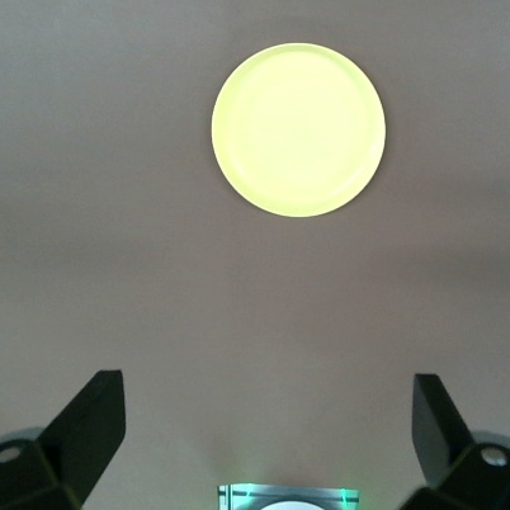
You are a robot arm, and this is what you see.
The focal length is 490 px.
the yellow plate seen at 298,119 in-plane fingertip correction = right by 0.6 cm, up by 11.1 cm
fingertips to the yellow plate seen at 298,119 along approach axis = 38.4 cm
